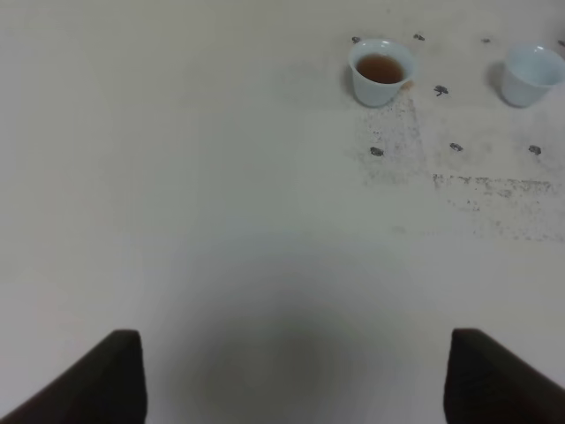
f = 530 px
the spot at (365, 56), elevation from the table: 0.028 metres
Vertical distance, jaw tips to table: 0.212 metres
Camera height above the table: 0.330 metres
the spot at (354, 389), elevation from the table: 0.000 metres
